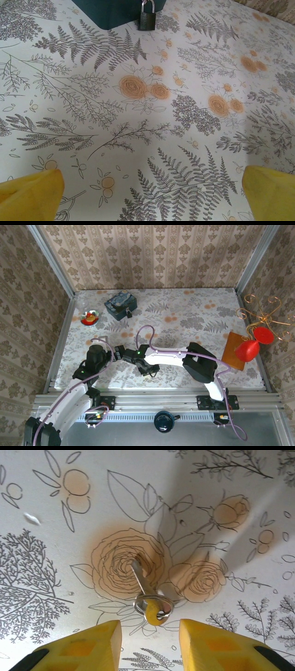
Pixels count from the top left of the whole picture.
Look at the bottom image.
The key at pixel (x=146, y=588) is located 2.1 cm from the end effector's fingertips.
